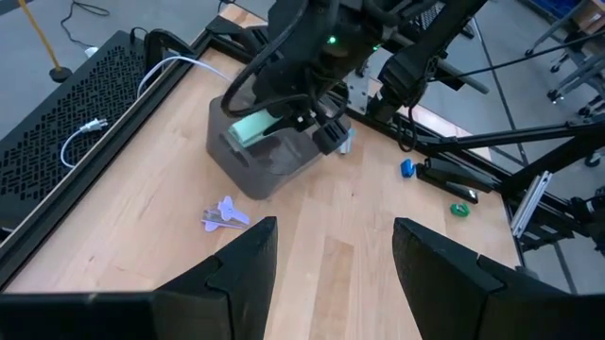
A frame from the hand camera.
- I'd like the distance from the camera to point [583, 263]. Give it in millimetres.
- Looks like 2231 millimetres.
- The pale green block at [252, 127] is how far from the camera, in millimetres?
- It's about 415 millimetres away.
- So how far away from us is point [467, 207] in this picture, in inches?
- Approximately 24.1 inches.
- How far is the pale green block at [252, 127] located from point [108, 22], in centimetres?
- The distance is about 178.5 centimetres.
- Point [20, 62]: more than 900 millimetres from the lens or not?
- Yes.
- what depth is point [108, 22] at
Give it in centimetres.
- Depth: 166.7 centimetres.
